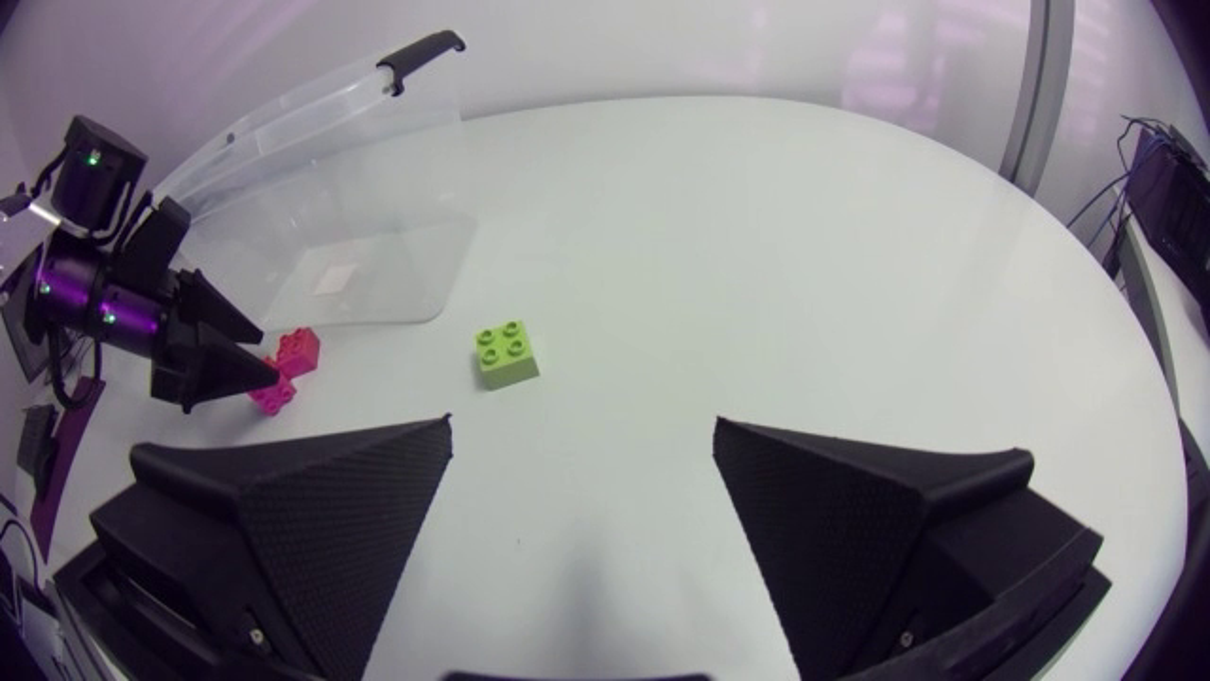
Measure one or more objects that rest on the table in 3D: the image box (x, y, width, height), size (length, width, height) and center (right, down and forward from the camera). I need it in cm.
- green toy brick: [475, 322, 64, 68]; [3.2, 3.1, 2.2]; [-6.0, 1.1, 25.5] cm

